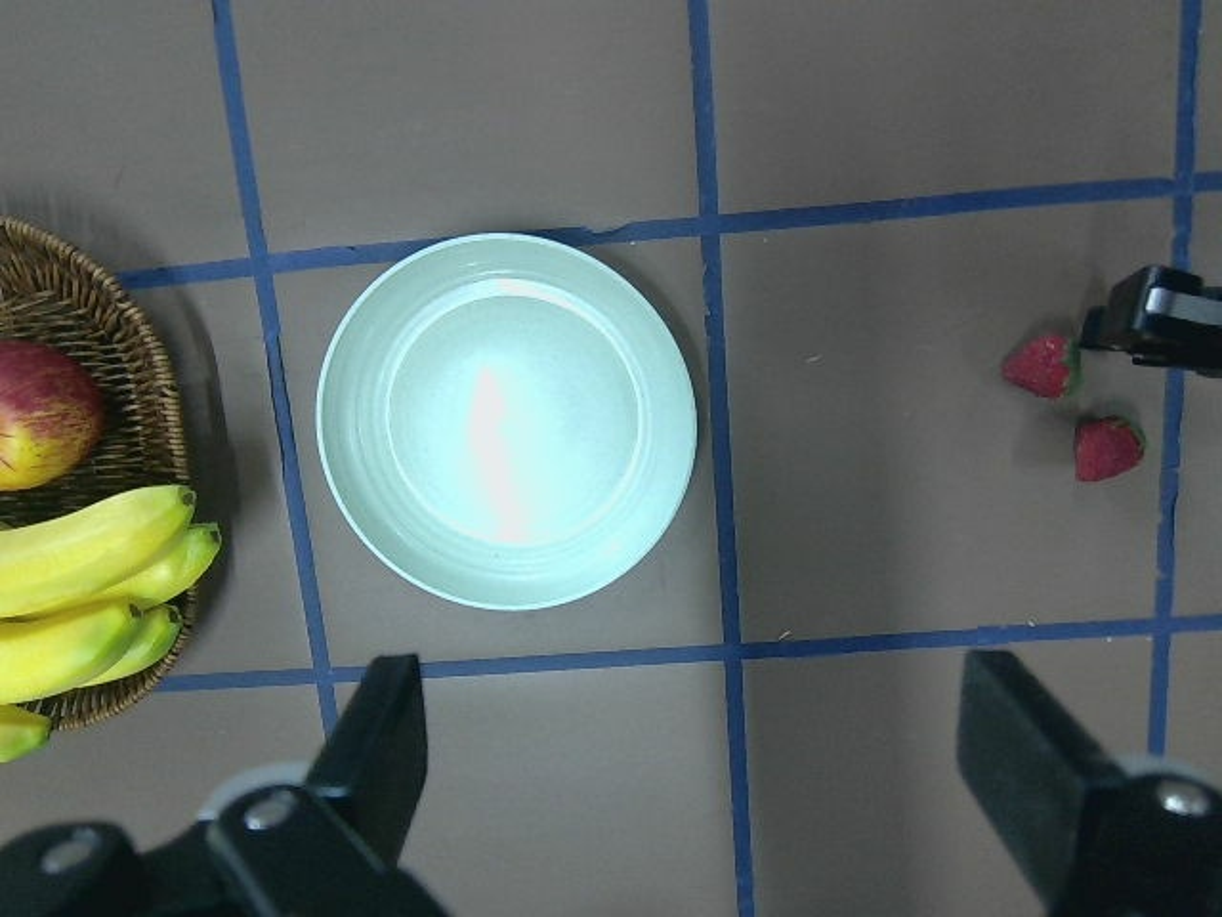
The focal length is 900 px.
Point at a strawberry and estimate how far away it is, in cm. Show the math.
Position in the image: (1110, 444)
Edge pixels: (1110, 417), (1110, 476)
Span in the image = 476 − 417 = 59 px
Physical span ≈ 3.0 cm
Distance = focal length × physical span ÷ span in the image = 900 × 3.0 ÷ 59 = 45.8 cm
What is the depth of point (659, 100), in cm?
44.9
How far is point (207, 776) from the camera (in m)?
0.54
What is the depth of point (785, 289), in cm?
46.5
